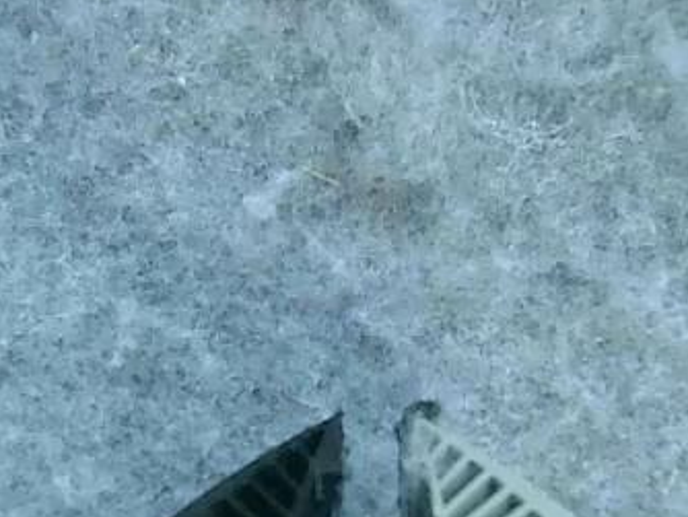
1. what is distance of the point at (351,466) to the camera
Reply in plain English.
It's 13.2 centimetres away.
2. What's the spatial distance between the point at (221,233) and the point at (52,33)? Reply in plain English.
They're about 4.1 centimetres apart.
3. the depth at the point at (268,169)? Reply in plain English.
About 13.8 centimetres.
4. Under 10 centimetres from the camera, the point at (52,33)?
no
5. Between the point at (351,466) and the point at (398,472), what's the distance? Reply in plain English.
0.7 centimetres
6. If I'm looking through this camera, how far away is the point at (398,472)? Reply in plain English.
Around 13.0 centimetres.
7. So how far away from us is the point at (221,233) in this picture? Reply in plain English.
13.8 centimetres or so.
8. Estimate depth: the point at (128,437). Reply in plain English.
The camera is 13.7 centimetres from the point at (128,437).
